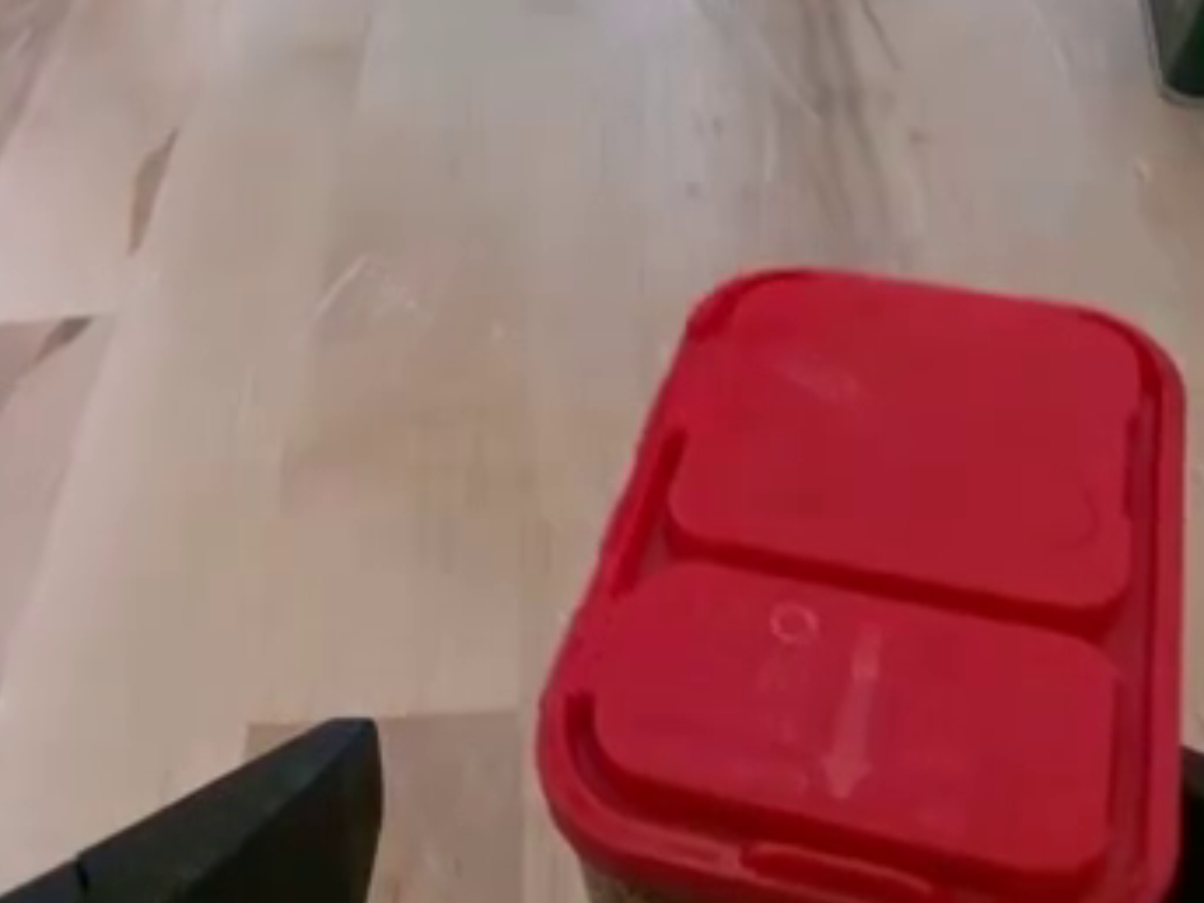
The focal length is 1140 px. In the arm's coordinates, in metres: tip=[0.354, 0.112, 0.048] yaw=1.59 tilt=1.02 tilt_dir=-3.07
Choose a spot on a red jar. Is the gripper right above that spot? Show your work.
Red jar: pixel (862, 673)
Spot straight below the gripper: (740, 786)
Offset right in the picture ≈ 0.008 m
Offset up in the picture ≈ -0.008 m, ignoring height (the point only appears above the landing spot because of the viewpoint)
Picture right, in the arm's axes = (cos(yaw), sin(yaw)) = (cos(1.59), sin(1.59)) = (-0.019, 1.000)
Picture up, in the arm's axes = (-sin(yaw), cos(yaw)) = (-1.000, -0.019)
Move = offset right × picture right + offset up × picture up = 0.008 × (-0.019, 1.000) + (-0.008) × (-1.000, -0.019) = (0.008, 0.008) m
New position = tip + move = (0.354, 0.112) + (0.008, 0.008) = (0.362, 0.120) m
Length of the move = √(0.008² + 0.008²) = 0.011 m
Lined up (within 0.02 m)? 0.011 < 0.02, so yes
